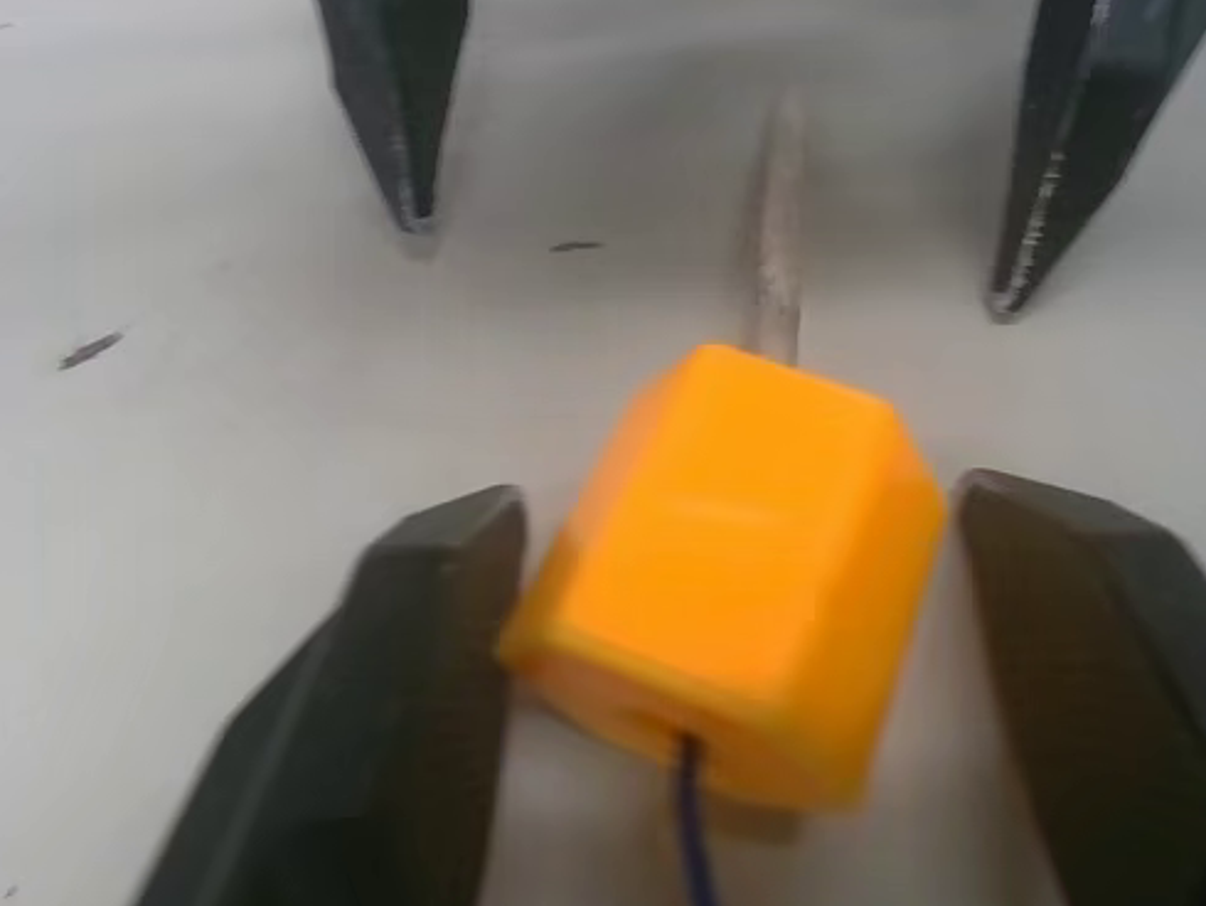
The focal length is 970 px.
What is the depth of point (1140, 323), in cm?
11.2
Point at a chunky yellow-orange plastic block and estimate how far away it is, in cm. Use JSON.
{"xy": [724, 594], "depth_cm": 7.1}
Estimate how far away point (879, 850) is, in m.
0.085
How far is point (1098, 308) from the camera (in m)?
0.113
